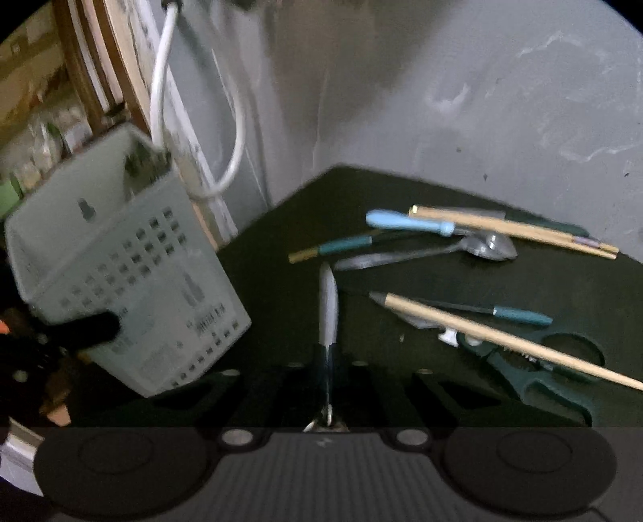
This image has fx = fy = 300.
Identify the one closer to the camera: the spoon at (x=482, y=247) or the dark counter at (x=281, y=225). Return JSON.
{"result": "spoon"}
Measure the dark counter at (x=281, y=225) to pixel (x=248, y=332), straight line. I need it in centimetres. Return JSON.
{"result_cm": 14.2}
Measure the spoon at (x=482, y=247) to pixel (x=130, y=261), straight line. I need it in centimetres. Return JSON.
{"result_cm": 26.7}
